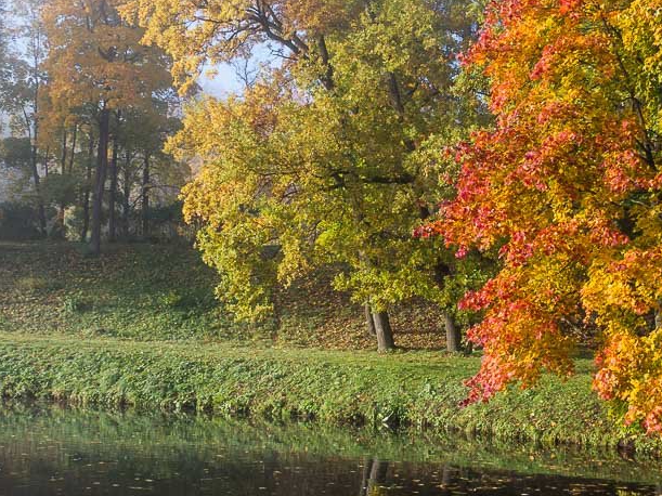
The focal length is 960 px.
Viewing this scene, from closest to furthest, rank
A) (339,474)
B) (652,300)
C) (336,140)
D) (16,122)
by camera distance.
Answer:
(652,300), (339,474), (336,140), (16,122)

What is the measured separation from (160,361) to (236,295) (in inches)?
111

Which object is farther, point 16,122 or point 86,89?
point 16,122

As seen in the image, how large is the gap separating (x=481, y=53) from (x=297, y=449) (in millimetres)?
8561

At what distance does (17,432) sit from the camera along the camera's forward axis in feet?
69.5

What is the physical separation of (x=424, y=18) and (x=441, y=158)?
4.54 metres

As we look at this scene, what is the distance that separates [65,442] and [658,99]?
13.3 meters

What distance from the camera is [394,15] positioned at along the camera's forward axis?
25.4 m

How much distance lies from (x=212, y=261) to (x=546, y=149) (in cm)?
1518

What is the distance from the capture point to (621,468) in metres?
16.8

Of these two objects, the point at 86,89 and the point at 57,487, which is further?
the point at 86,89

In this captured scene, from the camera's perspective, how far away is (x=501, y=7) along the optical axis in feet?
52.6

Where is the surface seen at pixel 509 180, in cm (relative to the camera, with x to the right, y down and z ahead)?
(280, -106, 1494)

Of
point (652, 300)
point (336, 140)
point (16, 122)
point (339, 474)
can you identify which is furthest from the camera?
point (16, 122)

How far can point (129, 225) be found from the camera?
45.3m

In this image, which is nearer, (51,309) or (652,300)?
(652,300)

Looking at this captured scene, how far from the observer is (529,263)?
15.8 metres

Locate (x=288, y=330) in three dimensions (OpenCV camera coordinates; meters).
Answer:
(-1.44, 2.86, 33.20)

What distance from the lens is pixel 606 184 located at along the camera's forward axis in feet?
47.9

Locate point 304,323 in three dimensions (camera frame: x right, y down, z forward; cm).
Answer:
(-90, 264, 3371)

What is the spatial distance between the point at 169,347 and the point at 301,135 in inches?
335

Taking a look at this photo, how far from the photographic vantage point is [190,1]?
1083 inches

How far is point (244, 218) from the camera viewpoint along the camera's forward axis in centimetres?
2669
